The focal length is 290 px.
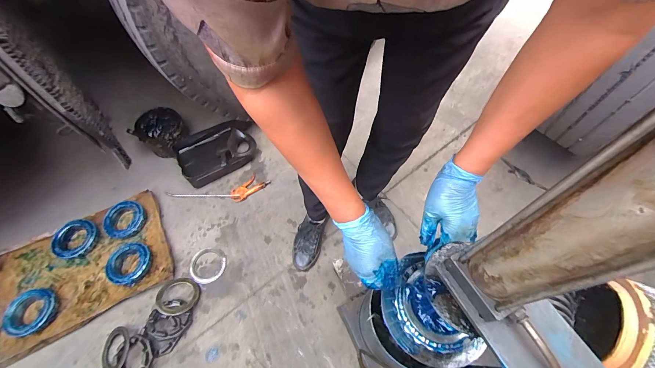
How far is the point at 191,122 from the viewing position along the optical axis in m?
1.348

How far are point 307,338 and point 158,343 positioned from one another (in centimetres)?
43.9

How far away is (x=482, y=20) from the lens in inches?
18.94

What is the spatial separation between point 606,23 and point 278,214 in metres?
0.971

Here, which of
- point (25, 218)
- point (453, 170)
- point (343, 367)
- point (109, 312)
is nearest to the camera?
point (453, 170)

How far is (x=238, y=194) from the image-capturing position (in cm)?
111.8

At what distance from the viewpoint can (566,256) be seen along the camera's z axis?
0.635 feet

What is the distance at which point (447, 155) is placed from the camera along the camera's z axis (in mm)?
1225

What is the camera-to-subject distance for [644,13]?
24.8cm

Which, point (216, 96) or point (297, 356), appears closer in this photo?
point (297, 356)

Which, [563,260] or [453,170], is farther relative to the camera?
[453,170]

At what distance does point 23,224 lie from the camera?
104.0 cm

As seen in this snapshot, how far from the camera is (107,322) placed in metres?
0.902

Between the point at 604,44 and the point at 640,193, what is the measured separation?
221 millimetres

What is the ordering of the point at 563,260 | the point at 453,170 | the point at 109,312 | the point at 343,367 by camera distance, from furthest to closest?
the point at 109,312 → the point at 343,367 → the point at 453,170 → the point at 563,260

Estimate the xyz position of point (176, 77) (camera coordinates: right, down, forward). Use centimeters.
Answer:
(-45.5, -32.0, 86.6)

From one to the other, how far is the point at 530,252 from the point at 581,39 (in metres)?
0.225

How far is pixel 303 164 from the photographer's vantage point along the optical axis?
36.3cm

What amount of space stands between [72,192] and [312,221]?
871mm

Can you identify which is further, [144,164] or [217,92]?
[144,164]

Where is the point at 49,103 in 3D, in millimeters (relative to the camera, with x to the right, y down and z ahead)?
(-679, -197, 701)

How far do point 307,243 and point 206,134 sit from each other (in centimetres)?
66.1

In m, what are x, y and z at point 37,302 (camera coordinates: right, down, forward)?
(-0.933, 0.382, 0.926)
